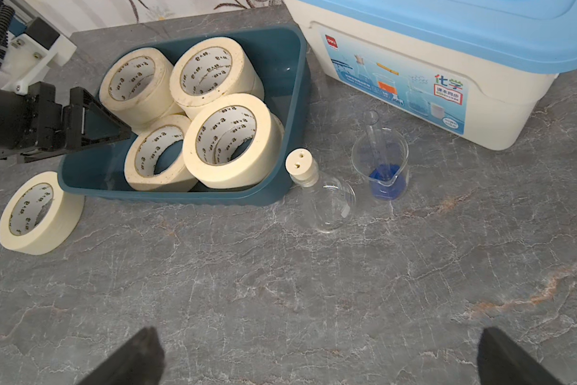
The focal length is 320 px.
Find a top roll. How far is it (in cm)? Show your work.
Pixel: (212, 71)
Opposite edges: (169, 86), (251, 64)
Span in pixels = sqrt((251 - 169)^2 + (86 - 64)^2) = 85 px
Physical span: about 12.4 cm
Distance from the camera = focal length * physical span / span in pixels = 320 * 12.4 / 85 = 46.7 cm
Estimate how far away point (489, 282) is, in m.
0.315
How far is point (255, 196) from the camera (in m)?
0.364
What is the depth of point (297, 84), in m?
0.408
